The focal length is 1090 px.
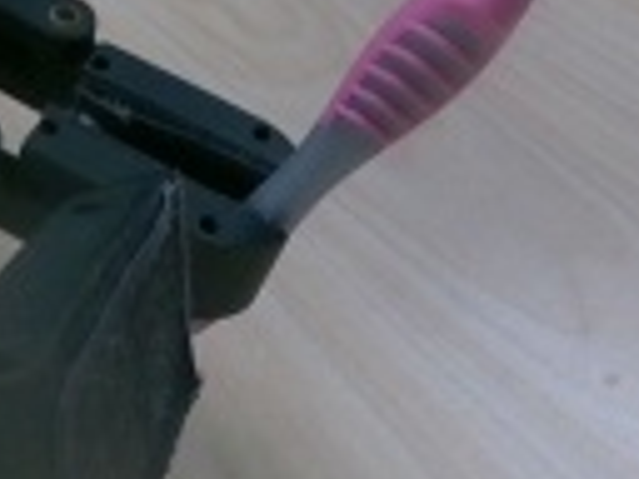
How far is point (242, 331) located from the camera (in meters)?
0.296

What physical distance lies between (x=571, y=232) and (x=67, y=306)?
0.674ft

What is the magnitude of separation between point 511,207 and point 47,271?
0.209 metres

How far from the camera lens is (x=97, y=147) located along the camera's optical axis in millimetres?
162

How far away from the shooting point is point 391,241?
29.2cm

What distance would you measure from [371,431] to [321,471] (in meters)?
0.015

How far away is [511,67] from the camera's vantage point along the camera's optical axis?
31.4cm

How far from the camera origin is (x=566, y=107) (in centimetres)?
29.4

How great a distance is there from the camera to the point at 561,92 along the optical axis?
299 millimetres

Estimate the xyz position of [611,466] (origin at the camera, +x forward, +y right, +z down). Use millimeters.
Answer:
(226, 62, 47)

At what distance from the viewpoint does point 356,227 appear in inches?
11.86

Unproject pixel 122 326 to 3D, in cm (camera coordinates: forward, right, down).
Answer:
(8.4, -1.5, 0.6)

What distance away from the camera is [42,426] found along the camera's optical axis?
0.230ft

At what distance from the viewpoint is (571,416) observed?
237 millimetres

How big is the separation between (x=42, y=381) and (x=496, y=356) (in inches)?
7.70

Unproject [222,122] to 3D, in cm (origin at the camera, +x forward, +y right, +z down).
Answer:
(17.3, -1.5, -1.9)
